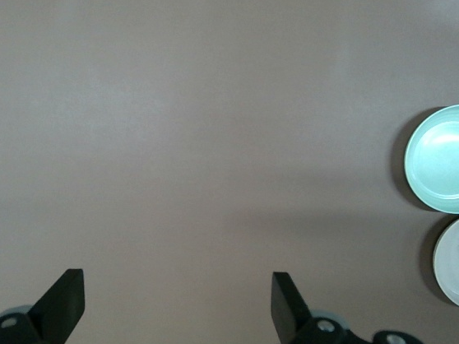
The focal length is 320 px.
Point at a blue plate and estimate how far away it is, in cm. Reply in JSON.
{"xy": [432, 151], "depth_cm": 59.0}
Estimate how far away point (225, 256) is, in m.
0.63
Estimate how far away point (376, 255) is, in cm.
61.5
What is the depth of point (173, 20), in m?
0.59
